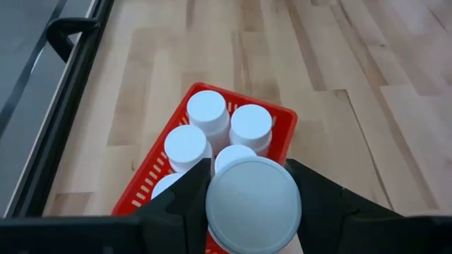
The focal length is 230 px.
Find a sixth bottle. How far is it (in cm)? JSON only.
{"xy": [253, 203], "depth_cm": 8.2}
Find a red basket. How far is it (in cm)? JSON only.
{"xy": [284, 125], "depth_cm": 21.9}
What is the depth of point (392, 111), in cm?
27.9
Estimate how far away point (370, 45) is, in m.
0.338
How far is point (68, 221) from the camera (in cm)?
3.5
